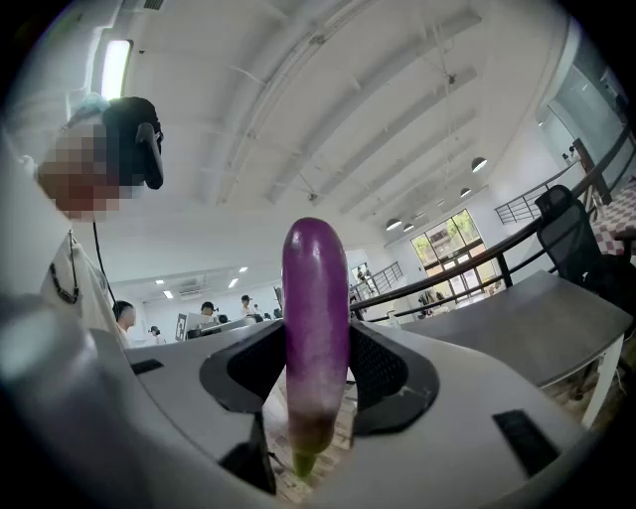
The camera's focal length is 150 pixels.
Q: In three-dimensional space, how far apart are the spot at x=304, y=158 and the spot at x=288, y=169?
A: 0.44 m
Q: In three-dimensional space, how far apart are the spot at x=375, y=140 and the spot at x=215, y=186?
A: 3.59 m
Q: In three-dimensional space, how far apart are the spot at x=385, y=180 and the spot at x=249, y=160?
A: 4.06 m
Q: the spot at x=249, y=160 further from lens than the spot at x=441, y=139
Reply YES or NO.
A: NO
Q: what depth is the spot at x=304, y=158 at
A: 2.69 m
